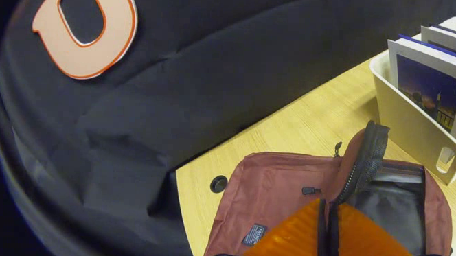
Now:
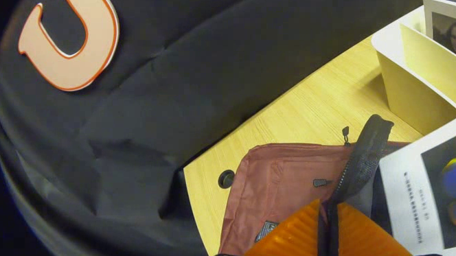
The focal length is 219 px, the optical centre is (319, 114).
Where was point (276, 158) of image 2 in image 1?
[269, 166]
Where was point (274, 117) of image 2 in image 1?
[270, 129]
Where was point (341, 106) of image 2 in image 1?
[335, 124]
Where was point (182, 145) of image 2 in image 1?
[178, 148]
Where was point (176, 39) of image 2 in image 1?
[189, 45]
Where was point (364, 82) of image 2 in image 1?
[359, 103]
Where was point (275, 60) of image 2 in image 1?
[277, 74]
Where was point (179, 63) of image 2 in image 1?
[188, 68]
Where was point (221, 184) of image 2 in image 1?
[213, 188]
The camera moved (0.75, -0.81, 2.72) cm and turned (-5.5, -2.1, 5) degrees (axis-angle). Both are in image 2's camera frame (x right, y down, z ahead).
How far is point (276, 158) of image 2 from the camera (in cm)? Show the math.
Match in image 1: (269, 166)
Lens distortion: too large to triangulate
Depth by eye: about 35.2 cm
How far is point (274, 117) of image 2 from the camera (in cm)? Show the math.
Match in image 1: (270, 129)
Lens distortion: small
Without the rotation = (270, 129) rotated by (5.5, 2.1, -5) degrees = (279, 112)
Shift in x = 279 - 274 = 5 px, too small to triangulate
Depth by eye: about 54.5 cm
